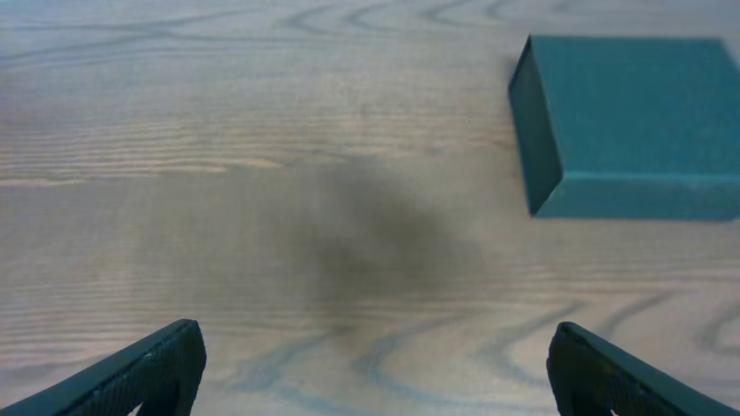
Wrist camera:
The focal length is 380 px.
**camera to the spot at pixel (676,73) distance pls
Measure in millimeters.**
365

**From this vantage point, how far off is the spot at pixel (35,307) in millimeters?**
348

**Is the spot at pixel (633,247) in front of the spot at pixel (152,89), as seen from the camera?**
yep

